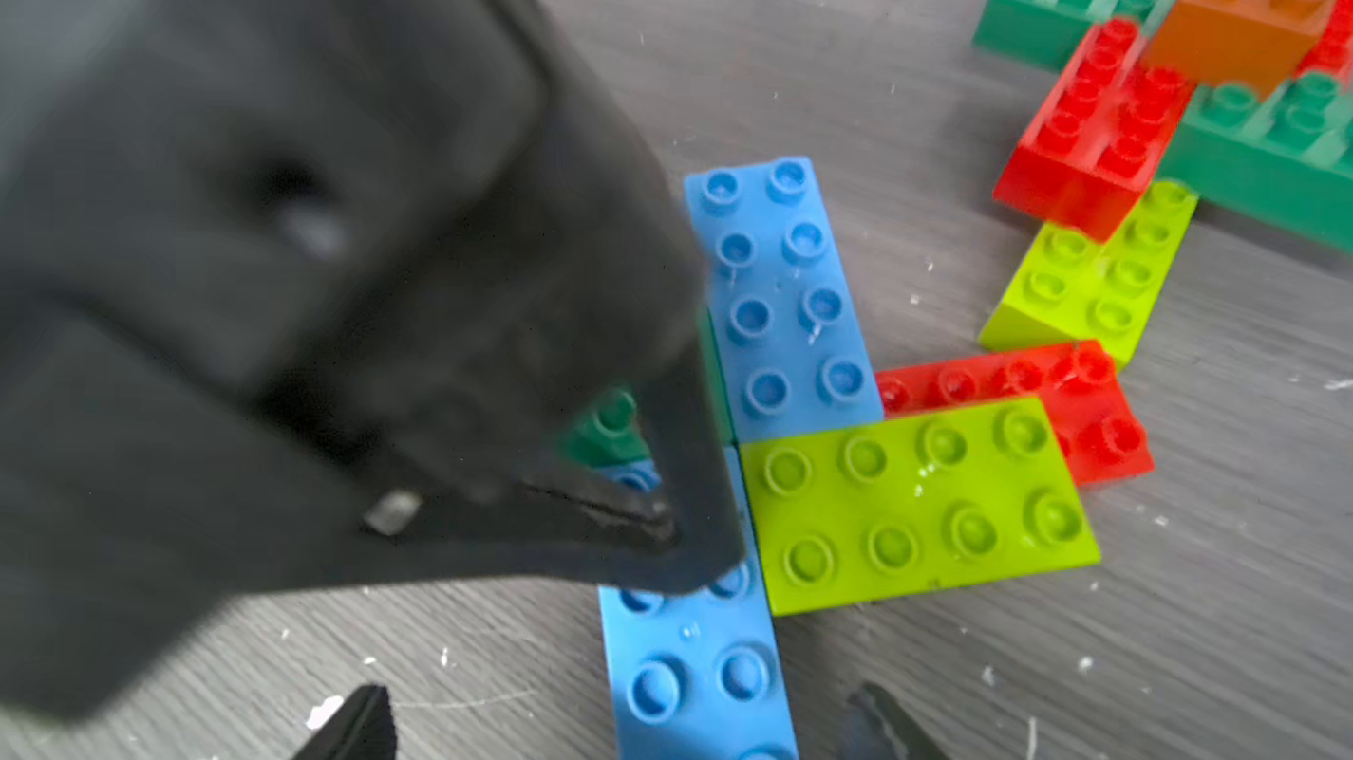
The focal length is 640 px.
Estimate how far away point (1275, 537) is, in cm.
15.0
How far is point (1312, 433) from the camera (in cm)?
16.2
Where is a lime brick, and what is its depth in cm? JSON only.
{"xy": [1082, 290], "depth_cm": 17.0}
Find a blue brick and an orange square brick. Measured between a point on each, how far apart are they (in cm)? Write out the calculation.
Blue brick: at (779, 299), depth ≈ 14.7 cm
Orange square brick: at (1247, 18), depth ≈ 16.6 cm
Gap in the image plane ≈ 14.4 cm
Depth gap = 16.6 - 14.7 = 1.9 cm
Distance = √(gap in the image plane² + depth gap²) = √(14.4² + 1.9²) = 14.5 cm
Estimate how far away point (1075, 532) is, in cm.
12.0
